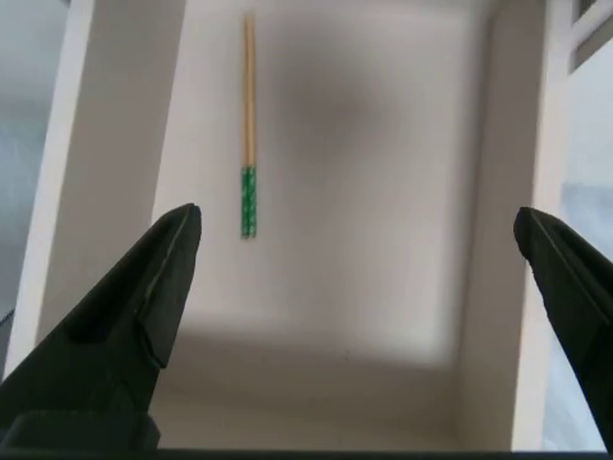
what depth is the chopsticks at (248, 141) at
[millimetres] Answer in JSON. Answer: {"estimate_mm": 378}
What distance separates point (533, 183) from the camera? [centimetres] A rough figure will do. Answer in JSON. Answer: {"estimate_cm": 23}
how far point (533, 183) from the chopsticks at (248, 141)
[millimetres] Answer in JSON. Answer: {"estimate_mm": 239}
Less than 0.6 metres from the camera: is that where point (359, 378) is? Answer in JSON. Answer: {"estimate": true}
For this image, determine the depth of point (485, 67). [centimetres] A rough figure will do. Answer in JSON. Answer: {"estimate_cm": 35}
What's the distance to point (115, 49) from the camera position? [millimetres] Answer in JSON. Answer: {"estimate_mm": 303}
